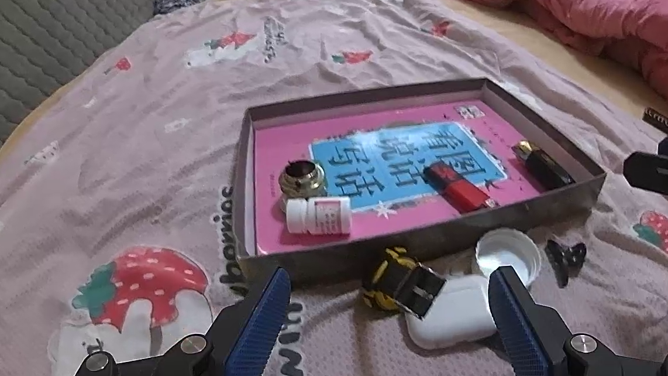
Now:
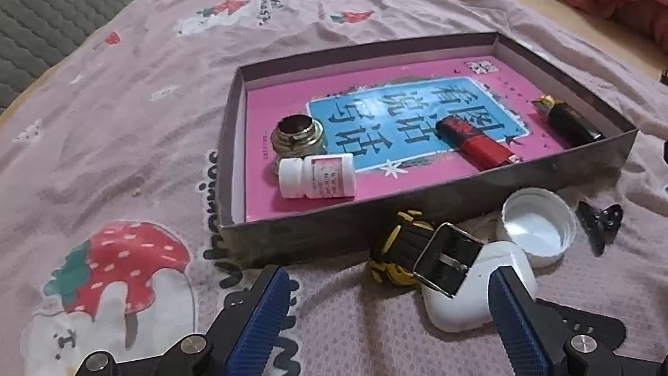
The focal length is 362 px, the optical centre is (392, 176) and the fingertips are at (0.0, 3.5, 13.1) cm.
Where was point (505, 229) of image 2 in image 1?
[477, 264]
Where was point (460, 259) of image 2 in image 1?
[428, 291]
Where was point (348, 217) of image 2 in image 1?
[345, 253]
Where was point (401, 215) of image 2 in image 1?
[388, 252]
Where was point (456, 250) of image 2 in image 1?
[426, 284]
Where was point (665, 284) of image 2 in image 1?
[623, 313]
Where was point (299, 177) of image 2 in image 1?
[303, 216]
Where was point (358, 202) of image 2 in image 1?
[353, 241]
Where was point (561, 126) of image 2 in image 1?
[537, 171]
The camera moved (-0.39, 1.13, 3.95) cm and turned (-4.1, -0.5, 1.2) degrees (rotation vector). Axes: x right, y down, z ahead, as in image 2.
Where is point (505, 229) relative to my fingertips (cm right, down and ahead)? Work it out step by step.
Match in image 1: (477, 264)
Lens distortion: small
Corrected for the turn = (477, 264) rotated by (4.1, 0.5, -1.2) degrees = (481, 235)
Parallax in x = 481 - 505 = -24 px
Pixels from centre = 481 - 392 = 89 px
Depth = (focal length * move right - pixels from centre * move ahead) / parallax = (362 * (-0.39) - 89 * 3.95) / (-24) = (-141.18 - 351.55) / (-24) = -492.73 / (-24) = 20.5 cm
Right of the camera: about 6.7 cm
Down from the camera: about 3.1 cm
Offset = (right, down, depth) - fingertips = (6.7, 3.1, 20.5) - (0.0, 3.5, 13.1) = (6.7, -0.4, 7.4) cm
Between the fingers? no
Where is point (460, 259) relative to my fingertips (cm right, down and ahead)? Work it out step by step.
Match in image 1: (428, 291)
Lens distortion: small
Corrected for the turn = (428, 291) rotated by (4.1, 0.5, -1.2) degrees = (433, 262)
Parallax in x = 433 - 460 = -27 px
Pixels from centre = 433 - 392 = 41 px
Depth = (focal length * move right - pixels from centre * move ahead) / parallax = (362 * (-0.39) - 41 * 3.95) / (-27) = (-141.18 - 161.95) / (-27) = -303.13 / (-27) = 11.2 cm
Right of the camera = (x - centre x) * depth / focal length = (460 - 392) * 11.2 / 362 = 2.1 cm
Down from the camera = (y - centre y) * depth / focal length = (259 - 176) * 11.2 / 362 = 2.6 cm
Offset = (right, down, depth) - fingertips = (2.1, 2.6, 11.2) - (0.0, 3.5, 13.1) = (2.1, -0.9, -1.9) cm
Between the fingers? maybe
